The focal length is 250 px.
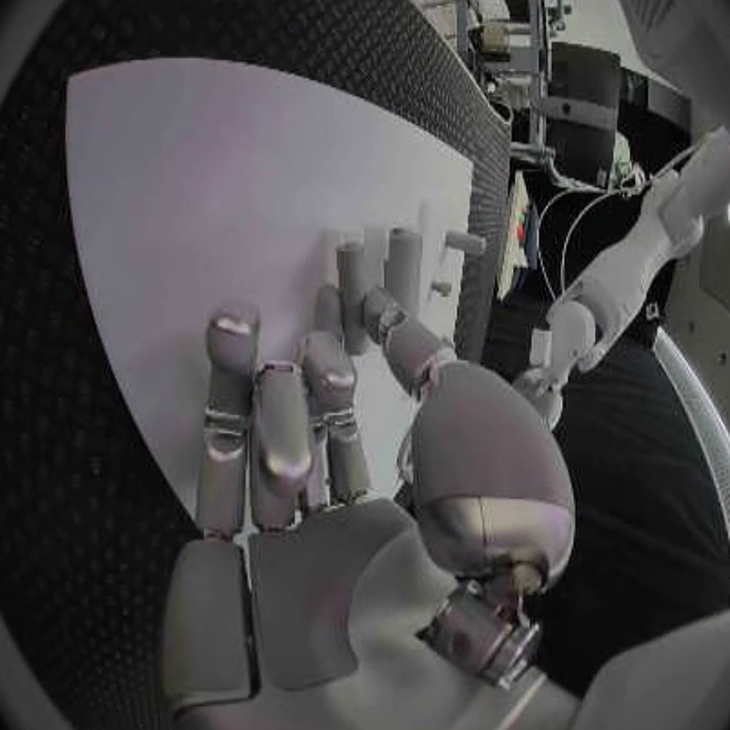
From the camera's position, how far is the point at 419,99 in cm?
15.7

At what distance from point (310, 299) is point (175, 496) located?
11.3 centimetres

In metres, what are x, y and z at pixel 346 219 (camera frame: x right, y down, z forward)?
(-0.011, -0.071, 0.137)

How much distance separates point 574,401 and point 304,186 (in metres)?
1.876

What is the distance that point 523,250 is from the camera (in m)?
1.278

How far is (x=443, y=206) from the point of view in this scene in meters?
0.229

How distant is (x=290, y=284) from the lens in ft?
0.396

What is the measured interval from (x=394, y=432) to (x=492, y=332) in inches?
68.14

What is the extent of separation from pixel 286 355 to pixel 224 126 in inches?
3.76

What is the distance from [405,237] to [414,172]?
73 mm

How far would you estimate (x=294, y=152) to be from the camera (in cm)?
9.7

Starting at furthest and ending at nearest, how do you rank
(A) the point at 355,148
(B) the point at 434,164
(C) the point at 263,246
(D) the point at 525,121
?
(D) the point at 525,121, (B) the point at 434,164, (A) the point at 355,148, (C) the point at 263,246

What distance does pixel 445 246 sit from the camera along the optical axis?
250 mm

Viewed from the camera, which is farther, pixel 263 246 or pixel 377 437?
pixel 377 437

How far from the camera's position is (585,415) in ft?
3.942

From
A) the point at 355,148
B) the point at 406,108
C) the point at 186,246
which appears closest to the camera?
the point at 186,246

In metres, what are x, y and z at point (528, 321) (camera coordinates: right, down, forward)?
(1.327, -0.280, 1.692)

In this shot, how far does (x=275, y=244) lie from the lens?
0.352 feet

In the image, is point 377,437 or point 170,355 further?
point 377,437

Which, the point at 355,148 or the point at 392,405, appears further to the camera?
the point at 392,405

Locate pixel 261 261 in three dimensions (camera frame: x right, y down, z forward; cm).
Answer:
(-4.9, -3.9, 10.4)

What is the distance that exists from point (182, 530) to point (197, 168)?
0.469 ft

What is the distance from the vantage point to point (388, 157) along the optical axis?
147mm
